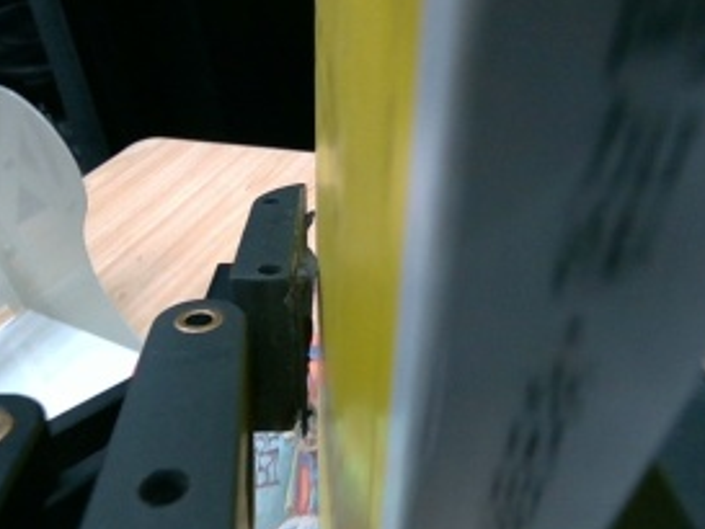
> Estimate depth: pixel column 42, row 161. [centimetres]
27.1 centimetres
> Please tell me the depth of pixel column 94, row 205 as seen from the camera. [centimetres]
51.2 centimetres
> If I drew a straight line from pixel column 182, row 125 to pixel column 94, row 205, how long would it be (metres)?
1.068 metres
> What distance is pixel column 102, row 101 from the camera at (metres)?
1.384 metres
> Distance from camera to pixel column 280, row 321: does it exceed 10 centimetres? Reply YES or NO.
NO
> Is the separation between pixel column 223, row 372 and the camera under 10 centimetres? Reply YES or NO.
YES
